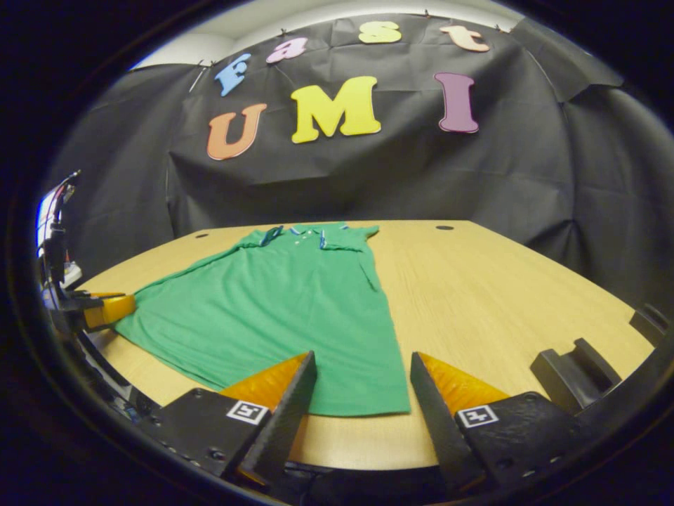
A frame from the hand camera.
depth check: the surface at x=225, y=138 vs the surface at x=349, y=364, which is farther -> It would be the surface at x=225, y=138.
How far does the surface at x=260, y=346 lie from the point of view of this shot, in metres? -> It's roughly 0.203 metres from the lens.
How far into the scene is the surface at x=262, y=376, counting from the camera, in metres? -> 0.109 metres from the camera.
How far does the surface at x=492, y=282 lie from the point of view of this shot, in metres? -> About 0.276 metres from the camera.
